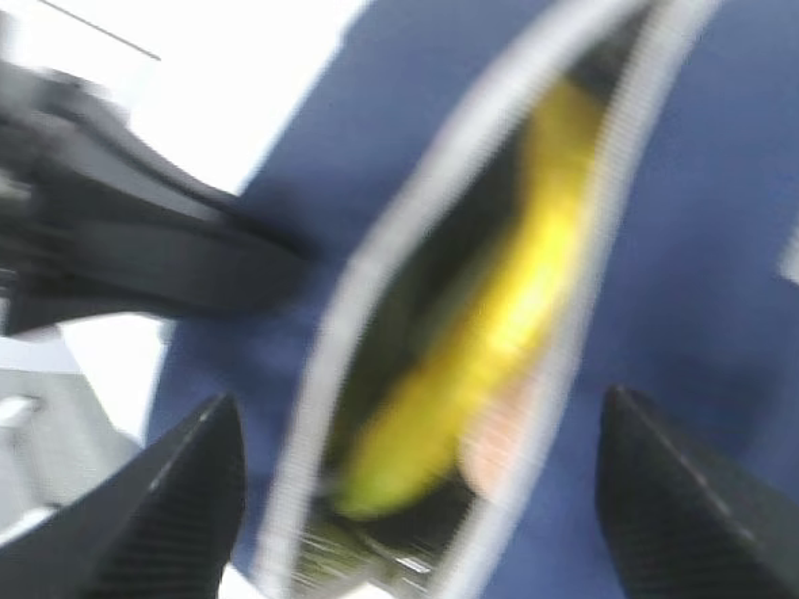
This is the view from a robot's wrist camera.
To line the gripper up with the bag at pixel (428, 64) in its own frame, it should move 4 mm to the right and 59 mm up.
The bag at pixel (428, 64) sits 87 mm from the gripper's fingertips.
